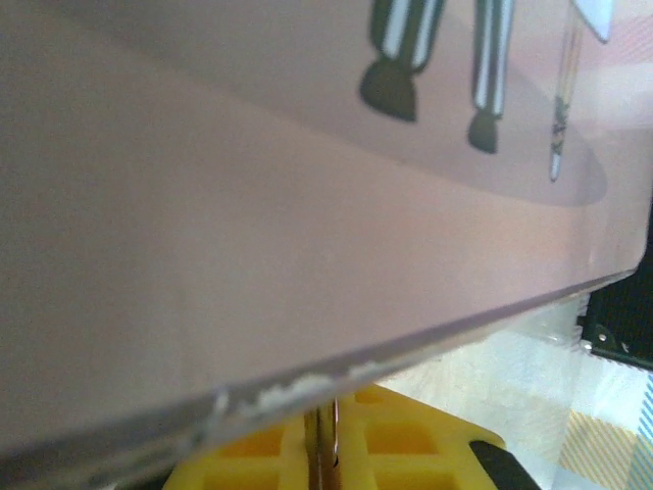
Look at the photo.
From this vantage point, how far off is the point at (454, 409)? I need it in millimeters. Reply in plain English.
It's roughly 261 millimeters from the lens.
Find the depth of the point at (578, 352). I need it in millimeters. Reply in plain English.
Depth: 544 millimeters.
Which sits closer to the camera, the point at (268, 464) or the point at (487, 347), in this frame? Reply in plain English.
I'd say the point at (268, 464).
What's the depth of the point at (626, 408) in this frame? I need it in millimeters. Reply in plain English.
Estimated at 584 millimeters.
